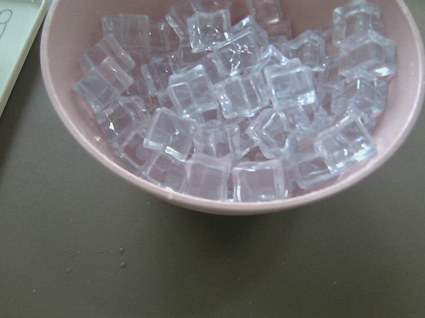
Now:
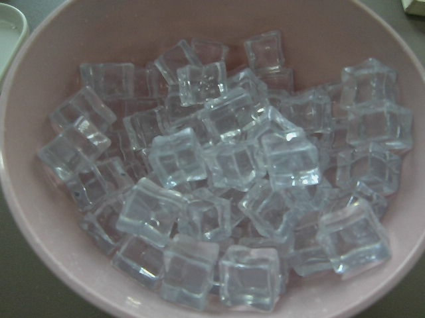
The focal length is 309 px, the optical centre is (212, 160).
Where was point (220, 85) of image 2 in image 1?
[226, 33]
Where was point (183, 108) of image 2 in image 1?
[194, 54]
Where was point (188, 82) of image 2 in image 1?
[197, 29]
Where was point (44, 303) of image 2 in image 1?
[71, 228]
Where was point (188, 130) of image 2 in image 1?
[200, 66]
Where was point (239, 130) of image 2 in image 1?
[244, 69]
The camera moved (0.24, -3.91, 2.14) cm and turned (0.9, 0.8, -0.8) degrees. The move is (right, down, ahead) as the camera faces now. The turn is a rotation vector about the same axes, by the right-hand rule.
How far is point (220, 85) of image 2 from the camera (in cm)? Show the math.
In image 1: (226, 33)
Lens distortion: small
With the camera's turn undone = (226, 33) rotated by (-0.9, -0.8, 0.8) degrees = (223, 39)
Shift in y = 39 - 85 = -46 px
Pixels from centre = 39 - 160 = -121 px
Depth = (focal length * move down - pixels from centre * move ahead) / shift = (309 * (-3.91) - (-121) * 2.14) / (-46) = (-1208.19 - (-258.94)) / (-46) = -949.25 / (-46) = 20.6 cm
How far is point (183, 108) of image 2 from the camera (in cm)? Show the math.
In image 1: (194, 54)
Lens distortion: small
With the camera's turn undone = (194, 54) rotated by (-0.9, -0.8, 0.8) degrees = (191, 59)
Shift in y = 59 - 108 = -49 px
Pixels from centre = 59 - 160 = -101 px
Depth = (focal length * move down - pixels from centre * move ahead) / shift = (309 * (-3.91) - (-101) * 2.14) / (-49) = (-1208.19 - (-216.14)) / (-49) = -992.05 / (-49) = 20.2 cm
